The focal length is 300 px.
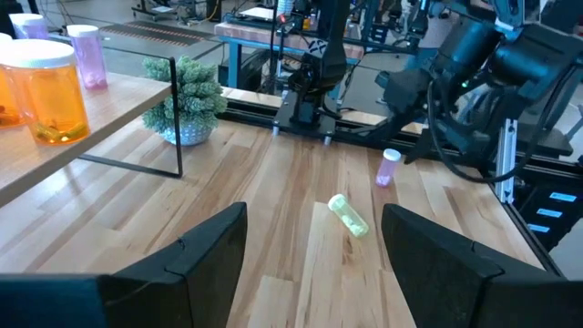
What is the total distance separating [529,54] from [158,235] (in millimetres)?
492

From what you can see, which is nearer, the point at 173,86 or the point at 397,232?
the point at 397,232

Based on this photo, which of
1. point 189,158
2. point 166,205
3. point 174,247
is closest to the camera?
point 174,247

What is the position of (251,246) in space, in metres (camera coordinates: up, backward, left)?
(-0.097, -0.359, 0.050)

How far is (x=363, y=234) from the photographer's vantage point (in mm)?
396

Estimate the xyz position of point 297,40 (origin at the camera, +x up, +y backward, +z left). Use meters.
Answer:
(0.643, -1.501, -0.020)

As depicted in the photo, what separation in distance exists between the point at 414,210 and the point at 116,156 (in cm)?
48.1

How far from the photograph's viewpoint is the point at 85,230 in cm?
34.6

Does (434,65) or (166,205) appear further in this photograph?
(434,65)

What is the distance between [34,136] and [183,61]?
11.03 inches

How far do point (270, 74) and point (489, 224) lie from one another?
233.7 centimetres

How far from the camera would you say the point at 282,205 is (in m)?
0.43

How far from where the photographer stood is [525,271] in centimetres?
6.1

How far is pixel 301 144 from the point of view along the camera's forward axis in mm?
583

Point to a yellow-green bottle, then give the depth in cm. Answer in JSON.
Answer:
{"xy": [348, 216], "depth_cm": 41.2}

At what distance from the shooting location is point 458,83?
0.43m

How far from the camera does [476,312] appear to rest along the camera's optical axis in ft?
0.20

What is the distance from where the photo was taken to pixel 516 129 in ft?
1.74
